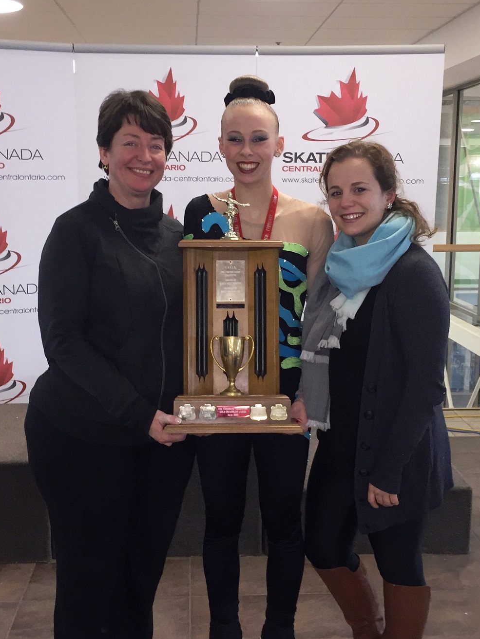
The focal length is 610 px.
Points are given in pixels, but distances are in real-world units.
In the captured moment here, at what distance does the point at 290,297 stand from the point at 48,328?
2.21 feet

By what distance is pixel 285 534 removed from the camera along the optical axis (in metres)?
1.77

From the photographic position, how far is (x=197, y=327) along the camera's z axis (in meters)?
1.64

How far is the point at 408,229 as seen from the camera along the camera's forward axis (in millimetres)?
1519

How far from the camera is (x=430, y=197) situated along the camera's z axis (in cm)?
353

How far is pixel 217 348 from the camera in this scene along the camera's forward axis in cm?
174

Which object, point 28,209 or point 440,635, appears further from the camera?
point 28,209

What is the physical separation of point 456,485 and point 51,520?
1626mm

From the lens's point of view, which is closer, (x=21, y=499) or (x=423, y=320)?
(x=423, y=320)

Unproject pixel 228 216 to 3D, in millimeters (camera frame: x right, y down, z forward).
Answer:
(-31, -289, 1696)

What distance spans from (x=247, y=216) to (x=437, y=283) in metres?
0.59

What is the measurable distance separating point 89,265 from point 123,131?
352mm

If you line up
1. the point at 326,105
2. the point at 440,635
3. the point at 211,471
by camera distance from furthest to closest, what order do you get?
the point at 326,105, the point at 440,635, the point at 211,471

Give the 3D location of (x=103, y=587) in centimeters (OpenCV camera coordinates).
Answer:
(-35, 70, 158)

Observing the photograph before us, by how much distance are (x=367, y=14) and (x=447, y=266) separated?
3.33 metres

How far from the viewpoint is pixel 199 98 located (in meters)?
3.43

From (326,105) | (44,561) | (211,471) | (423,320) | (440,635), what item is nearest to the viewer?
(423,320)

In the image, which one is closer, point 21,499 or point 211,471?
point 211,471

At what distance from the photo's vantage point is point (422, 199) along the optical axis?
140 inches

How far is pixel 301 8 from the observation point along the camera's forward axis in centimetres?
547

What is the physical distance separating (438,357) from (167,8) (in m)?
5.07

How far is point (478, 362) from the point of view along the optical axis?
5955 mm

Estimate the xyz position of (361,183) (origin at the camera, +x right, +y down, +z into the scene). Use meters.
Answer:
(0.31, -0.35, 1.57)
